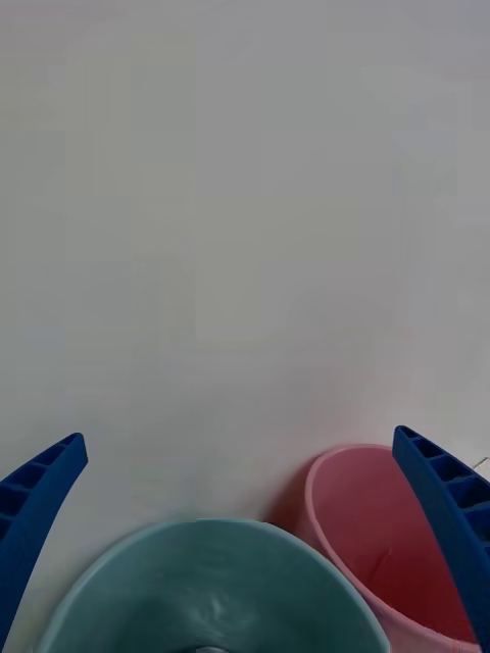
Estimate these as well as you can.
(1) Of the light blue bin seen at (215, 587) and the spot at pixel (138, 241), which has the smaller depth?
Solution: The spot at pixel (138, 241).
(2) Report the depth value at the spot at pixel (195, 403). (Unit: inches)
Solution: ~8.8 inches.
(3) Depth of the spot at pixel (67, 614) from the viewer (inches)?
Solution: ~7.5 inches.
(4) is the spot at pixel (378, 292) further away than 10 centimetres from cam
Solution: Yes.
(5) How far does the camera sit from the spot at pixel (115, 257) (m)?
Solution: ~0.164 metres.
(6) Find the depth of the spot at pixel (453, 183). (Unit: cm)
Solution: ~29.0 centimetres.
